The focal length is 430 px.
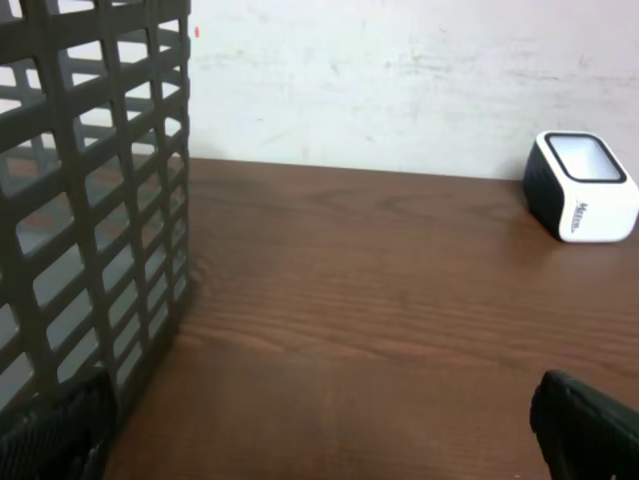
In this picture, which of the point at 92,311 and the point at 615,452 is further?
the point at 92,311

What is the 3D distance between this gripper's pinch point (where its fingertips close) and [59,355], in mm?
122

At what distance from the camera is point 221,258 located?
1.328 ft

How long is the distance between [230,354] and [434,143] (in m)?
0.43

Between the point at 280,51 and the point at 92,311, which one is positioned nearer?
the point at 92,311

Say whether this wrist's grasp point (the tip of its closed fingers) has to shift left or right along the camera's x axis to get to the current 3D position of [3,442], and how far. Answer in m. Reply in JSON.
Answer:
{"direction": "left", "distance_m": 0.047}

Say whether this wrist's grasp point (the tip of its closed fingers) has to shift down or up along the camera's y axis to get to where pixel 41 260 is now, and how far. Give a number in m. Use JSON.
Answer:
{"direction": "up", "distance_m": 0.027}

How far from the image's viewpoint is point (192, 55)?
551mm

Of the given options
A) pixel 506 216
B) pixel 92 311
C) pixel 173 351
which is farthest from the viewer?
pixel 506 216

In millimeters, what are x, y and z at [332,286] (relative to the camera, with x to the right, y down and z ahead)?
(11, 40, 381)

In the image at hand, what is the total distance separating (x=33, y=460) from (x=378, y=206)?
0.47 meters

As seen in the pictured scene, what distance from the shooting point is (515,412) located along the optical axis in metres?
0.28

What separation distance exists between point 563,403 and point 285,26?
54.1 cm

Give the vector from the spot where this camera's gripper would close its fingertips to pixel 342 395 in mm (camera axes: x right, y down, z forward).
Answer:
(16, 68, 189)

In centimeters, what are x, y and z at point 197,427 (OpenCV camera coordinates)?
(-7.3, 11.2, 25.8)

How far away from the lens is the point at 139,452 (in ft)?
0.79

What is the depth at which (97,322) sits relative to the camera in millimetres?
187

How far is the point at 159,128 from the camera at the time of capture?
21.8 cm

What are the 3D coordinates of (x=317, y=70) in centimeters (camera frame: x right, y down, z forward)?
(-0.2, -21.8, 55.5)

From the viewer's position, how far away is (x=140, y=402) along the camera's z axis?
0.27 m

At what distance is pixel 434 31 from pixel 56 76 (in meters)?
0.49

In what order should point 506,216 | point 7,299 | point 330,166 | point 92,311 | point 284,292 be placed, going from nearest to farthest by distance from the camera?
point 7,299 < point 92,311 < point 284,292 < point 506,216 < point 330,166

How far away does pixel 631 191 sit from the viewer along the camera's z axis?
431 millimetres

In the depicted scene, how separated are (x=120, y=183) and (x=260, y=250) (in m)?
0.24

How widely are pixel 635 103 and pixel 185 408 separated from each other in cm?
64.7

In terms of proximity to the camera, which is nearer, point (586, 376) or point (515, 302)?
point (586, 376)

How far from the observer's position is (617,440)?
2.70 inches
